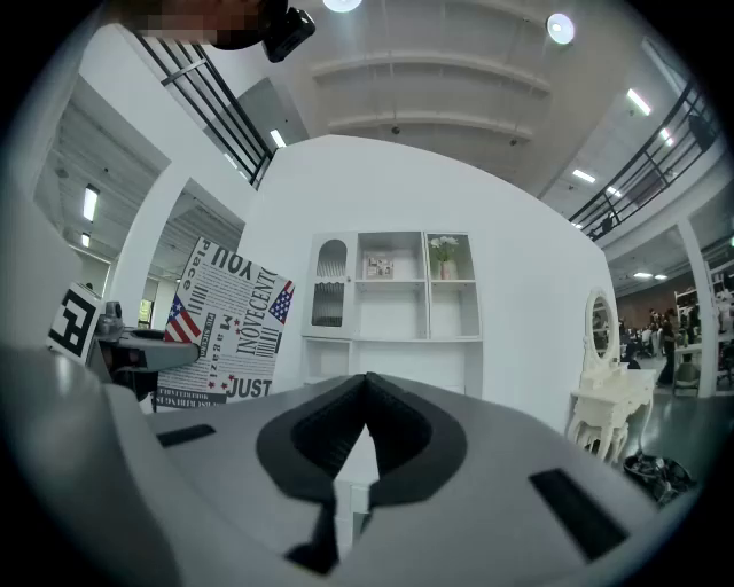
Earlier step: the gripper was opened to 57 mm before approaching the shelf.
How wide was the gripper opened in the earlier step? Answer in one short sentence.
The gripper was opened to 57 mm.

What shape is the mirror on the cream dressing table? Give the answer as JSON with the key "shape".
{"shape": "oval"}

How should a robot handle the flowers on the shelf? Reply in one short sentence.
Grip the container they stand in gently and keep it upright so the flowers aren't crushed.

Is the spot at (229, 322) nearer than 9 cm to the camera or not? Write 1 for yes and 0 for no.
0

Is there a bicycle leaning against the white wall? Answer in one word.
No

